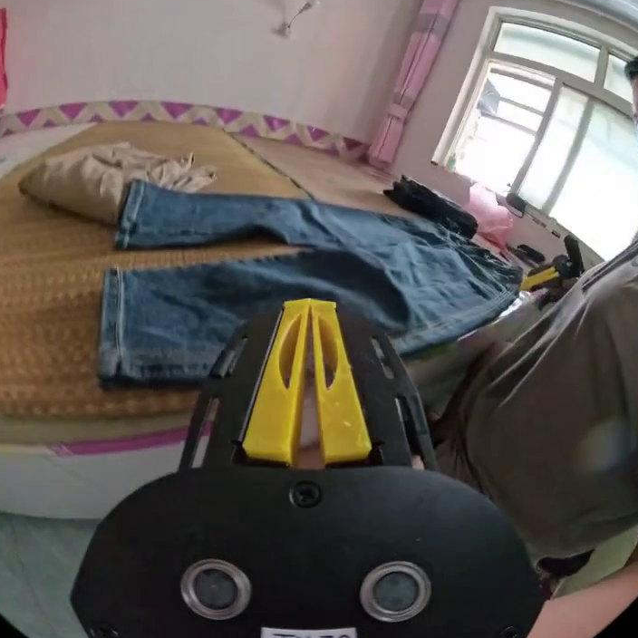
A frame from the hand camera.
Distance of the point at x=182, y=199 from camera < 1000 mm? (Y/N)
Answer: Y
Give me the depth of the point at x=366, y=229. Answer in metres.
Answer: about 0.743 m
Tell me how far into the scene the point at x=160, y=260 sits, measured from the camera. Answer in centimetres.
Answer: about 35.6 cm
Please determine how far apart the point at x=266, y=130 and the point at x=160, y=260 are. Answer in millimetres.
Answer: about 2421 mm
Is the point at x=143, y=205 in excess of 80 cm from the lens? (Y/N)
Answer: N
